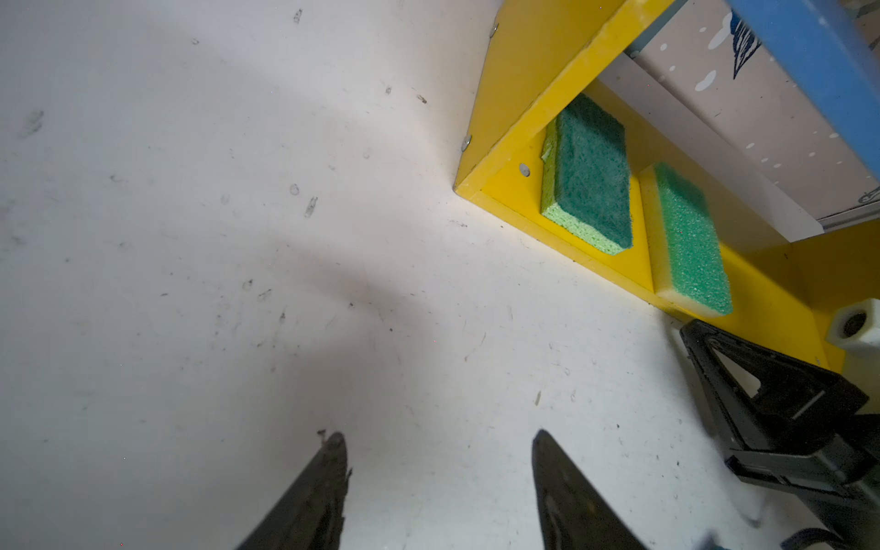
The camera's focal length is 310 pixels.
[request] Robot self-check: advance 10 centimetres in gripper direction; still short of the green sponge @ x=692, y=283?
[A] Yes [B] No
[reply] A
[request] Work out how far left or right the green sponge @ x=692, y=283 is from the claw.
[A] 19.4 centimetres right [B] 19.4 centimetres left
[reply] A
